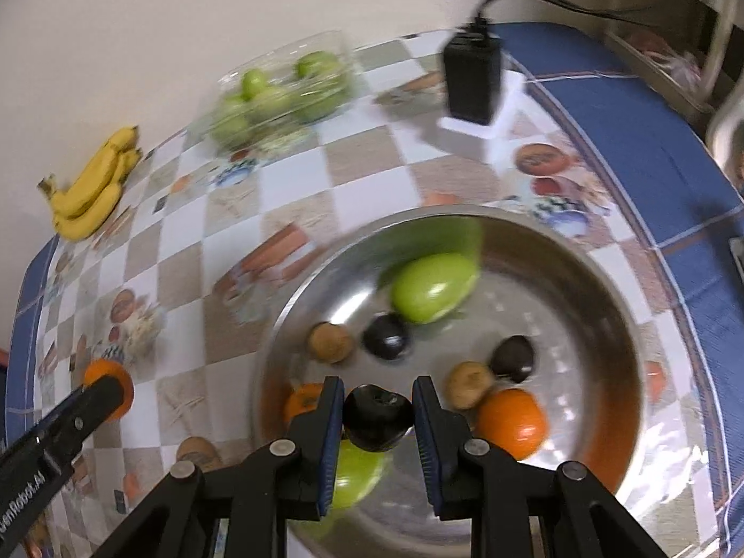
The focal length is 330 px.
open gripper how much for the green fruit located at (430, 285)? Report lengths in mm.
50
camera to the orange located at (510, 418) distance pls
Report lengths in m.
0.142
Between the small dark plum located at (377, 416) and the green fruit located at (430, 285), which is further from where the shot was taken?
green fruit
